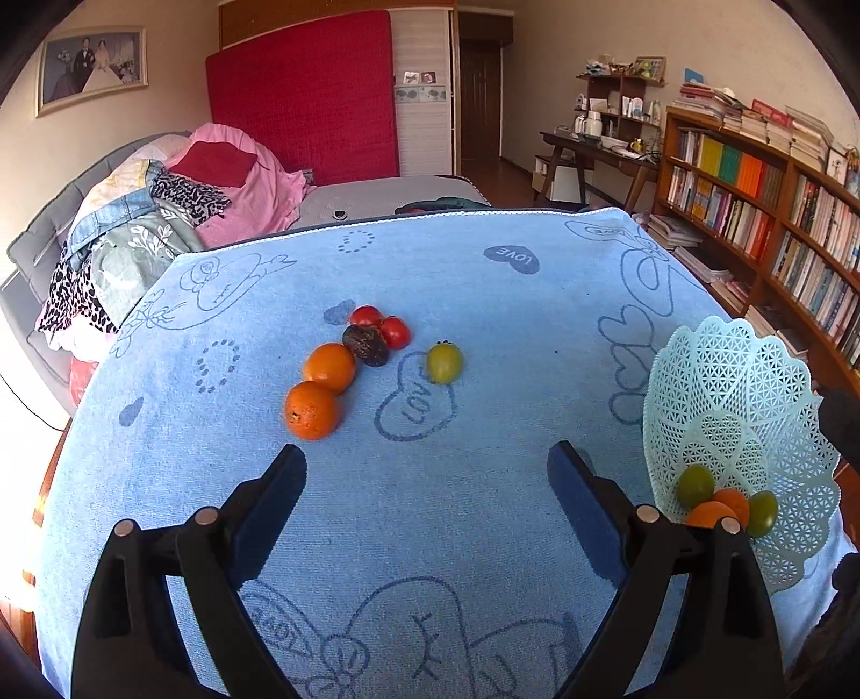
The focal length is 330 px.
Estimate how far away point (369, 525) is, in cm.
17.4
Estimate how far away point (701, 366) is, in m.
0.202
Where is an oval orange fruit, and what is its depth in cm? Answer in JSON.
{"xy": [312, 411], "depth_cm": 19.7}
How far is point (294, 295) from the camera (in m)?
0.330
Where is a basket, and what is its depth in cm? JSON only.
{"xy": [706, 399], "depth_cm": 20.1}
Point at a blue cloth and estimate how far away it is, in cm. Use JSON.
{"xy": [428, 566], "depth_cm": 15.7}
